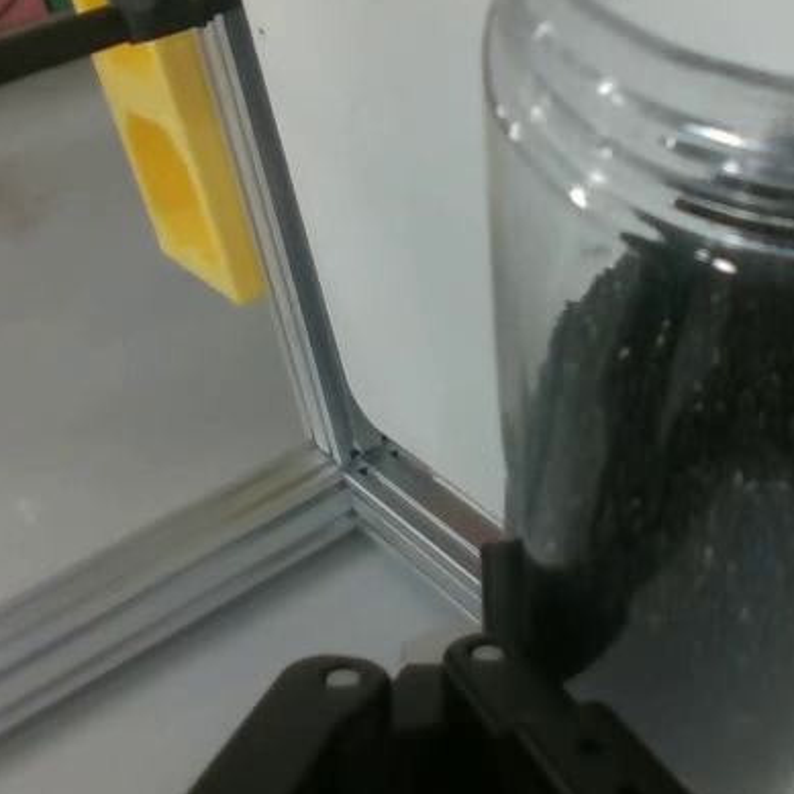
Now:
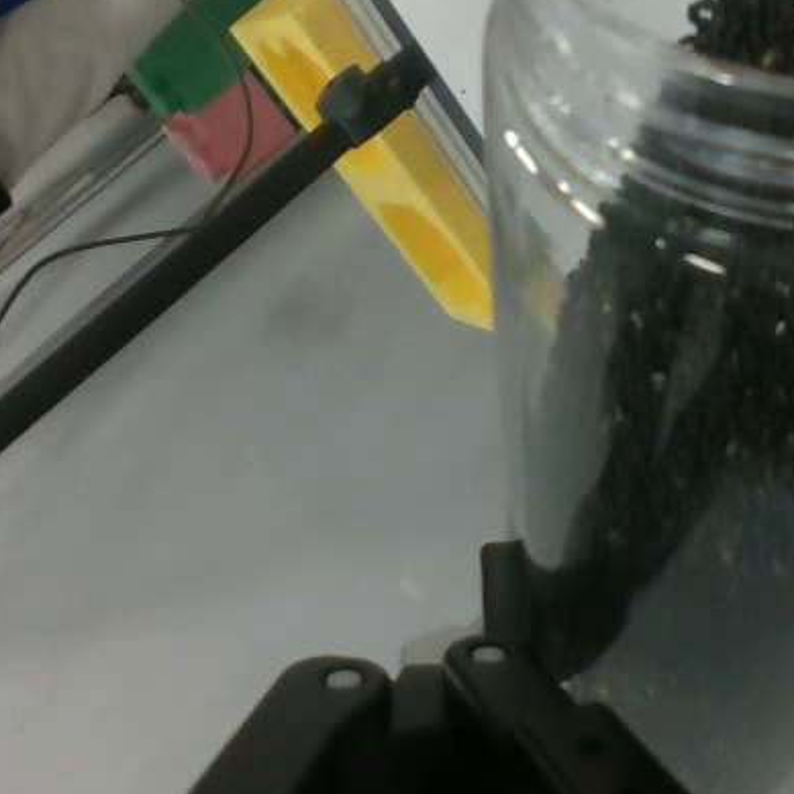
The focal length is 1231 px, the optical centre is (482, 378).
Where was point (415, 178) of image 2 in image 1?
[176, 99]
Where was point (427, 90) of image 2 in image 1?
[220, 17]
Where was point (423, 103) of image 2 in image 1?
[212, 28]
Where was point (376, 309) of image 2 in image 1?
[80, 219]
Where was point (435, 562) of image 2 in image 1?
[62, 489]
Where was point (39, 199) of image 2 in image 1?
out of view
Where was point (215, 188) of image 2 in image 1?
out of view
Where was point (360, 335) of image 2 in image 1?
[53, 239]
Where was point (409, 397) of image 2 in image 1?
[87, 317]
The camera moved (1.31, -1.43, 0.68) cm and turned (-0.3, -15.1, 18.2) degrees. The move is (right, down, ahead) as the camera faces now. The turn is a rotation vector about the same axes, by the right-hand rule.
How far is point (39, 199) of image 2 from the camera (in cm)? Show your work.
Same point in image 1: out of view, so can't triangulate
Depth ≈ 306.2 cm
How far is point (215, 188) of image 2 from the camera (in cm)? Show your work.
Same point in image 1: out of view, so can't triangulate
Depth ≈ 242.9 cm
